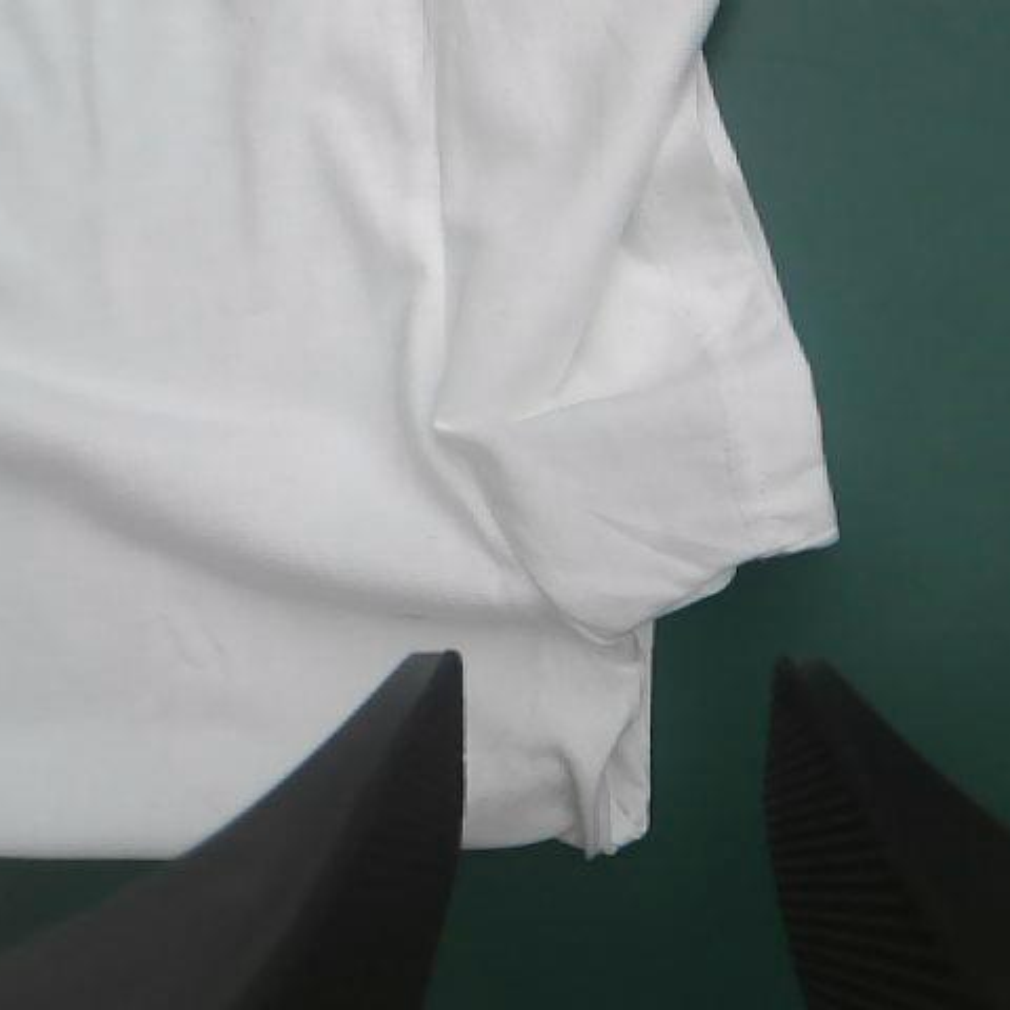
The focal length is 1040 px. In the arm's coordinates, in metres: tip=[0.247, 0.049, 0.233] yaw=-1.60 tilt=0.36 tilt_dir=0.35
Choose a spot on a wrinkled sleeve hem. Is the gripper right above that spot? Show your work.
Wrinkled sleeve hem: at (659, 495)
Spot straight below the gripper: (678, 580)
Offset right in the picture ≈ -0.005 m
Offset up in the picture ≈ 0.020 m
Picture right, in the arm's axes = (cos(yaw), sin(yaw)) = (cos(-1.60), sin(-1.60)) = (-0.029, -1.000)
Picture up, in the arm's axes = (-sin(yaw), cos(yaw)) = (1.000, -0.029)
Move = offset right * picture right + offset up * picture up = -0.005 * (-0.029, -1.000) + 0.020 * (1.000, -0.029) = (0.020, 0.004) m
Goal = tip + move = (0.247, 0.049) + (0.020, 0.004) = (0.267, 0.053) m
Length of the move = sqrt(0.020^2 + 0.004^2) = 0.02040 m
Lined up (within 0.02 m)? 0.02040 >= 0.02, so no
